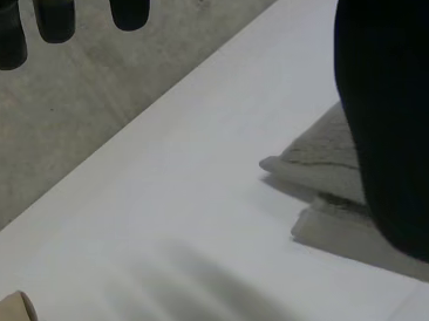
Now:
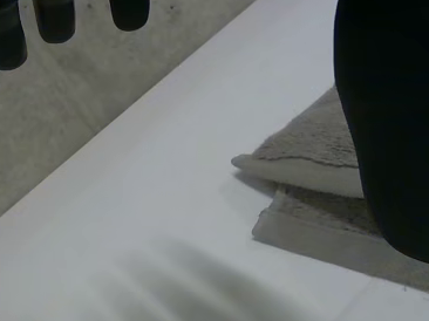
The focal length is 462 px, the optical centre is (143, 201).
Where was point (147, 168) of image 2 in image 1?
[179, 160]
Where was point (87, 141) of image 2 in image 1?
[114, 134]
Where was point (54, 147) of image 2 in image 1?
[81, 139]
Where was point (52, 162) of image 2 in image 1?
[79, 154]
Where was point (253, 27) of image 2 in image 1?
[285, 19]
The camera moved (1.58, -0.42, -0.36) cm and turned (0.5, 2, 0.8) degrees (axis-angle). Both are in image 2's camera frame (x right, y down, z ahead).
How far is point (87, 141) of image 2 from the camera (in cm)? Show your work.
Match in image 1: (114, 134)
Lens distortion: small
Without the rotation = (114, 134) rotated by (-0.5, -2, -0.8) degrees = (97, 138)
Parallax in x = 97 - 87 = 10 px
Pixels from centre = 97 - 143 = -46 px
Depth = (focal length * move right - pixels from centre * move ahead) / parallax = (462 * 1.58 - (-46) * (-0.36)) / 10 = (729.96 - 16.56) / 10 = 713.4 / 10 = 71.3 cm
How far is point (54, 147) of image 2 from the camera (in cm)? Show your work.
Match in image 1: (81, 139)
Lens distortion: small
Without the rotation = (81, 139) rotated by (-0.5, -2, -0.8) degrees = (64, 144)
Parallax in x = 64 - 54 = 10 px
Pixels from centre = 64 - 143 = -79 px
Depth = (focal length * move right - pixels from centre * move ahead) / parallax = (462 * 1.58 - (-79) * (-0.36)) / 10 = (729.96 - 28.44) / 10 = 701.52 / 10 = 70.2 cm
